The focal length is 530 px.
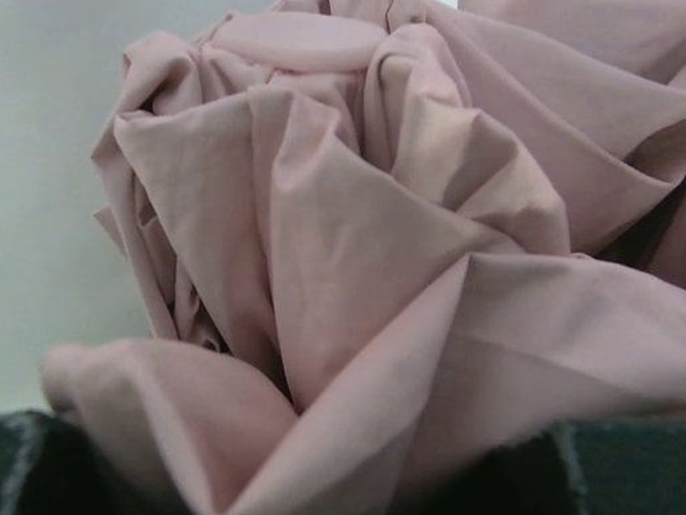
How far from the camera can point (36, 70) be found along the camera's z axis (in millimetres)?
142

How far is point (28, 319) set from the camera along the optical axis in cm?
15.0

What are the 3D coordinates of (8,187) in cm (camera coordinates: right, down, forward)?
(-9.3, -1.9, 14.0)

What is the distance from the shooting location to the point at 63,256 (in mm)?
157

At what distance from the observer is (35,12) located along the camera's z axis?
139 millimetres

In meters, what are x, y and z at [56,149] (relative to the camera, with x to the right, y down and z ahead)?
(-0.084, -0.032, 0.149)

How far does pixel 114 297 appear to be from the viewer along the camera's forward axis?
17.4cm

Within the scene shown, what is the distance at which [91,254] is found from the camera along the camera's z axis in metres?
0.165

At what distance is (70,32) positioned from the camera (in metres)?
0.148

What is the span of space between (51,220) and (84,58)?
0.049 m

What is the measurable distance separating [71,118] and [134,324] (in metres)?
0.072

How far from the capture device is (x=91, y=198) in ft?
0.530

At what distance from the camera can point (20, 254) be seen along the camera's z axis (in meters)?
0.145

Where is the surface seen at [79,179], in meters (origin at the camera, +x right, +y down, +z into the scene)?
(-0.081, -0.024, 0.157)
